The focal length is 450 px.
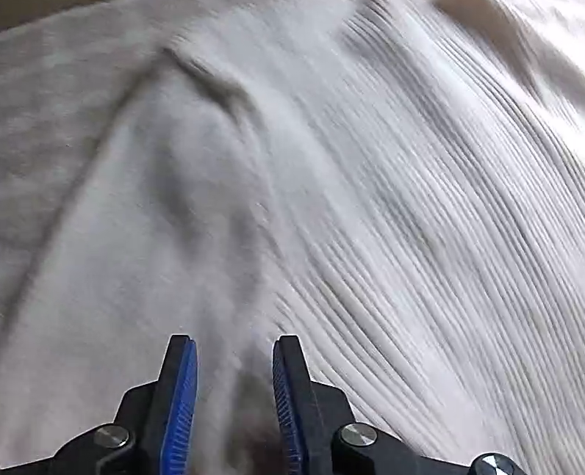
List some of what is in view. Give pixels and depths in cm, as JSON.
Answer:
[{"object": "sweater", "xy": [463, 233], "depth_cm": 16.3}]

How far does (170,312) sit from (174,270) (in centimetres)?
1.4

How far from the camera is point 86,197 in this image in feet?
0.484

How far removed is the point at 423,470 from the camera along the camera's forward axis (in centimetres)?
7.4

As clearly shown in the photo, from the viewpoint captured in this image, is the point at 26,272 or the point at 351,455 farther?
the point at 26,272

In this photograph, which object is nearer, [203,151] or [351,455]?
[351,455]

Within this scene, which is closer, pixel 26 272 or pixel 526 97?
pixel 26 272

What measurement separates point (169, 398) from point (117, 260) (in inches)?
2.54

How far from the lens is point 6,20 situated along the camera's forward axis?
199 millimetres

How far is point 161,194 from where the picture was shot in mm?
153

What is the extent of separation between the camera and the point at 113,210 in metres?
0.147

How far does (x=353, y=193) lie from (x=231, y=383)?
3.15 inches

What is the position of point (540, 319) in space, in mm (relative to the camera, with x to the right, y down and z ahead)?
(95, 31, 151)

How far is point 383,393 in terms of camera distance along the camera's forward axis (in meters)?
0.136

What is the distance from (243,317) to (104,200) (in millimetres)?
64

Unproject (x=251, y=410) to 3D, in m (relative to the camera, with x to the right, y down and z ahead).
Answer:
(-0.011, 0.052, 0.129)

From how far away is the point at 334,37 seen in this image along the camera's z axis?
20.0 cm

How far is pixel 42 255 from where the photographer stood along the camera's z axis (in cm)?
13.6
